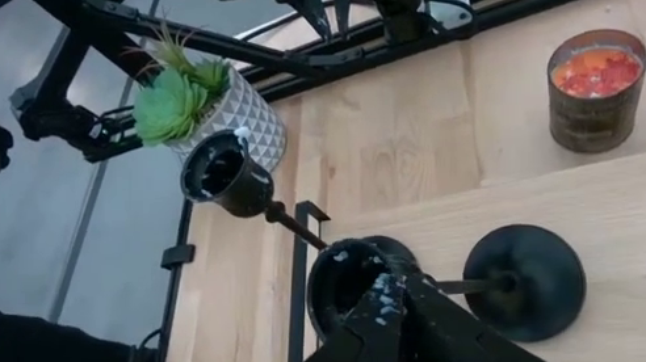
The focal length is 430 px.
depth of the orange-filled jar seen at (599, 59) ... 372 mm
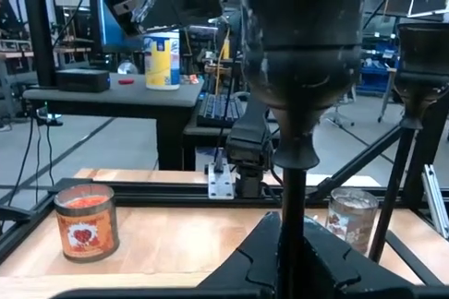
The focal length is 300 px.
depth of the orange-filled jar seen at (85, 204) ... 402 mm
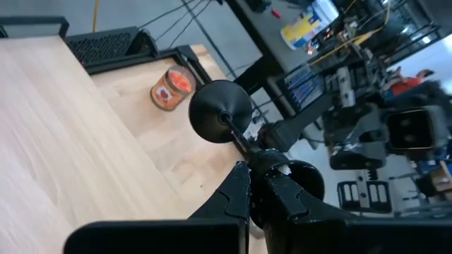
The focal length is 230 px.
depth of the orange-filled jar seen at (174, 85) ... 507 mm
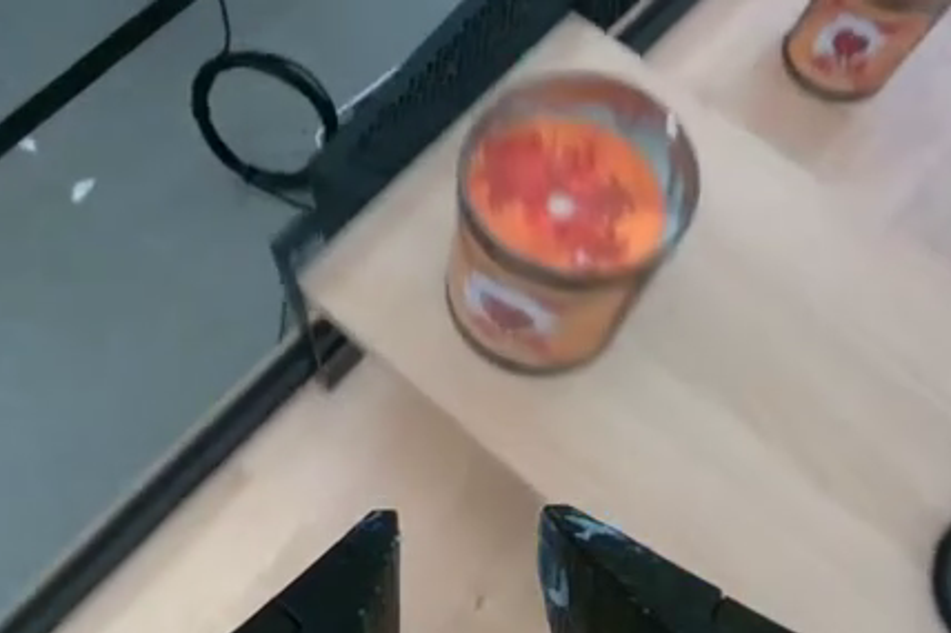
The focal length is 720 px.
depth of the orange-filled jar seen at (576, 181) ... 226 mm
